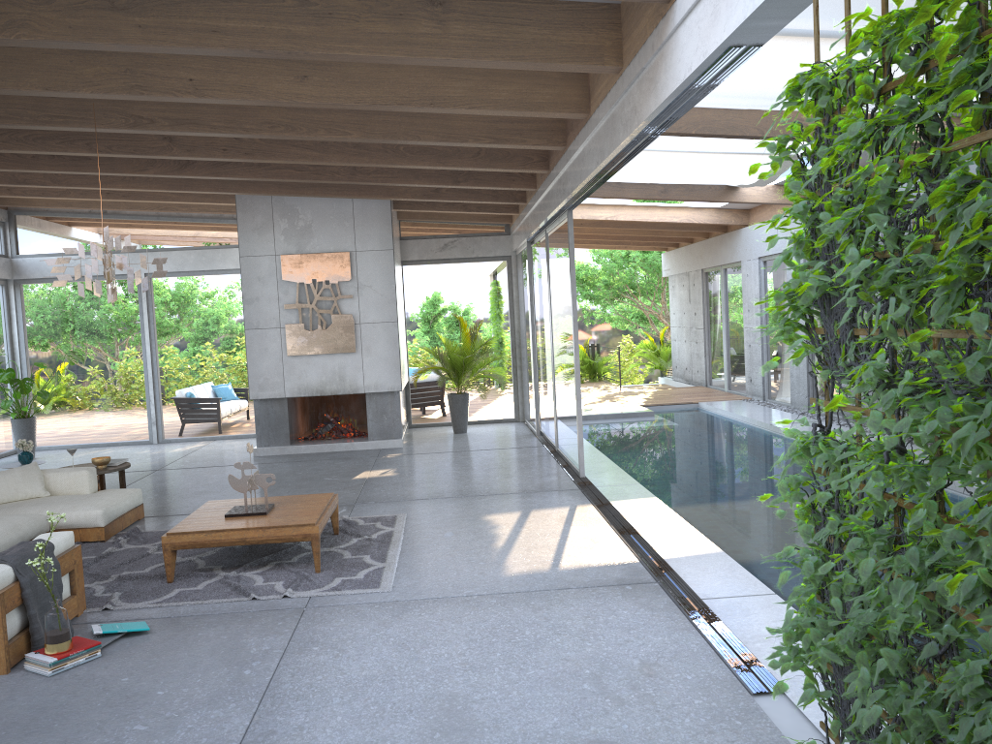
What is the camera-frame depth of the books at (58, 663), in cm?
448.2
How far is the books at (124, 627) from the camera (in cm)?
486.6
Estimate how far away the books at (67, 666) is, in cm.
446.9
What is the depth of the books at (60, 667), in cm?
446.3
